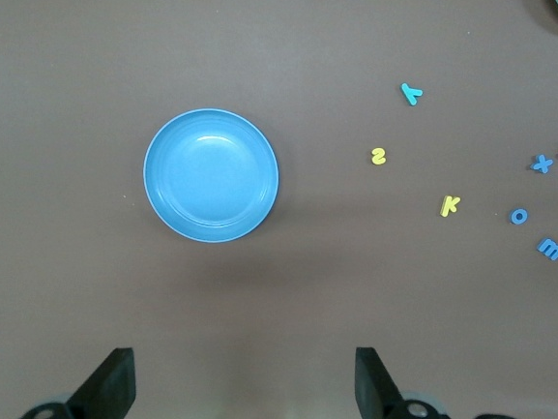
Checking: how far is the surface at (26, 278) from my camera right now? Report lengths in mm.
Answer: Roughly 597 millimeters.
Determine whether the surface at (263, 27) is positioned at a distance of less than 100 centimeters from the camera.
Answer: Yes.
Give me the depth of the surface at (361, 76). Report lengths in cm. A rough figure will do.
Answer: Roughly 55 centimeters.
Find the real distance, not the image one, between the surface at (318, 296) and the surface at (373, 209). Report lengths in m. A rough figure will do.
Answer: Roughly 0.17 meters.
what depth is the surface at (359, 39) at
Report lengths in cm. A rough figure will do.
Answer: Roughly 54 centimeters.
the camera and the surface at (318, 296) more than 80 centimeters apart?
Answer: No.
